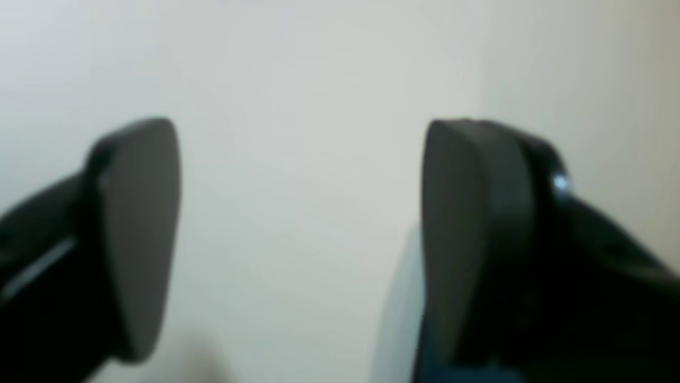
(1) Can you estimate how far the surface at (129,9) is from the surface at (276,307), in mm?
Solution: 110 millimeters
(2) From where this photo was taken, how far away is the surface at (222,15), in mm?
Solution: 201 millimeters
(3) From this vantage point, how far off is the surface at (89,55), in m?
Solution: 0.168 meters
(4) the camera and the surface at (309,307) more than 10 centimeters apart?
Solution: yes
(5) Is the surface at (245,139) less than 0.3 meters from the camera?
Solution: yes
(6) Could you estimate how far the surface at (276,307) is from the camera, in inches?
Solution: 7.9 inches
